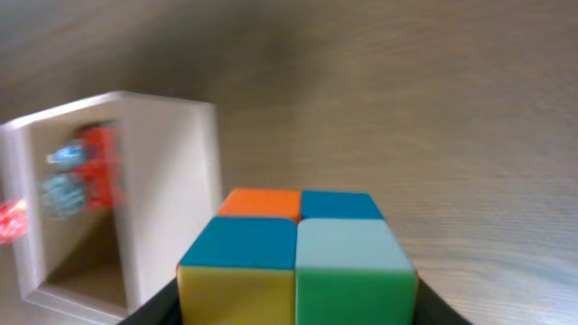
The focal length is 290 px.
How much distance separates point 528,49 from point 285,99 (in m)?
0.175

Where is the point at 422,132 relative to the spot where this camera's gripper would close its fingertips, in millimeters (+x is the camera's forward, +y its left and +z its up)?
(121, -101, 56)

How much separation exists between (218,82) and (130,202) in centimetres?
14.4

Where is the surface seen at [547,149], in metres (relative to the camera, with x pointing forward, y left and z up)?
(0.183, -0.165, 0.008)

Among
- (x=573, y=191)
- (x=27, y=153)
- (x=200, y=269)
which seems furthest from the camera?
(x=27, y=153)

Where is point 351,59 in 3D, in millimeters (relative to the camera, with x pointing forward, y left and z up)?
(236, -53, 82)

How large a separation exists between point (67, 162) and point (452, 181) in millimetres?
372

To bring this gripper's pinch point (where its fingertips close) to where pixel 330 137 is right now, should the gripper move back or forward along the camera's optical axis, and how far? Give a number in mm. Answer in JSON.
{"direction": "forward", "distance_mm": 154}

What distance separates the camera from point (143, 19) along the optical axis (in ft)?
1.138

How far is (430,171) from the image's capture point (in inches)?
8.49

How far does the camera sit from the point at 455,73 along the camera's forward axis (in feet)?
0.665

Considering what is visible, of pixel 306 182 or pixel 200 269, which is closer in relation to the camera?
pixel 200 269

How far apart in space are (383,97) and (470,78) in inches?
2.29

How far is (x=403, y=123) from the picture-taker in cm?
22.2

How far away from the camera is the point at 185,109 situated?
0.293 metres

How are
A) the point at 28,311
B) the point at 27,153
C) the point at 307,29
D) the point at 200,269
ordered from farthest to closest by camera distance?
the point at 28,311
the point at 27,153
the point at 307,29
the point at 200,269

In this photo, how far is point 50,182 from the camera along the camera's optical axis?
315 millimetres

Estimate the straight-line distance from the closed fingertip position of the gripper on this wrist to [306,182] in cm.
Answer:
17.0

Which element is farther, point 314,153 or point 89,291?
point 89,291

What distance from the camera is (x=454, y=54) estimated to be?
0.202 metres

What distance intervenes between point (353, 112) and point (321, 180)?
0.064m

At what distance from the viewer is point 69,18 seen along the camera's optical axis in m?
0.419

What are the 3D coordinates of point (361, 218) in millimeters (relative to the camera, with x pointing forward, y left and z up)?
(88, -23, -17)

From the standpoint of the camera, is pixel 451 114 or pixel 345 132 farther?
pixel 345 132

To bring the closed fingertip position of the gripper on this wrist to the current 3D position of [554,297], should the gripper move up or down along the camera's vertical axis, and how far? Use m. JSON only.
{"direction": "down", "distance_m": 0.053}

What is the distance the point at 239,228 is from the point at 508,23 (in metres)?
0.218

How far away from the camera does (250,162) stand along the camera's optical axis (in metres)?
0.290
